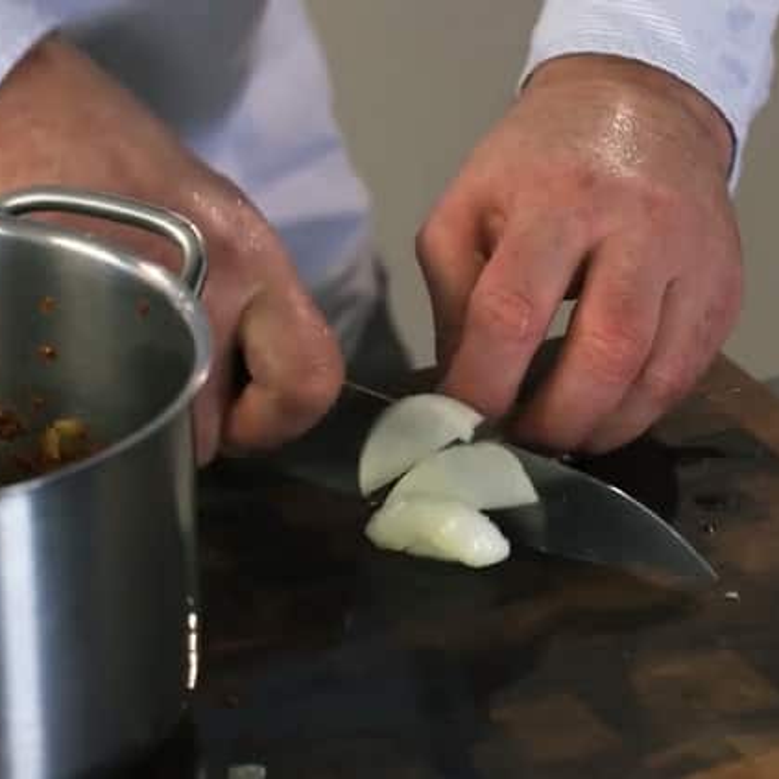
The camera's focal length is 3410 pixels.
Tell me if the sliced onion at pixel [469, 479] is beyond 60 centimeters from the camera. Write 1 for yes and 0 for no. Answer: 1
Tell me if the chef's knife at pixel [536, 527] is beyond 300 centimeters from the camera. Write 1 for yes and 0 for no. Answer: 0
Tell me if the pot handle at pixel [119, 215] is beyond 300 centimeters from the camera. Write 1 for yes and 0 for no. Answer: 0
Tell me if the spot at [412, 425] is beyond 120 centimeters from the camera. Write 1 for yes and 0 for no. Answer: 1
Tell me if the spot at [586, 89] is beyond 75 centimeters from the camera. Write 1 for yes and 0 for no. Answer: 1
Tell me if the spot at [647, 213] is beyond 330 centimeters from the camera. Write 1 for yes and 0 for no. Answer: 0
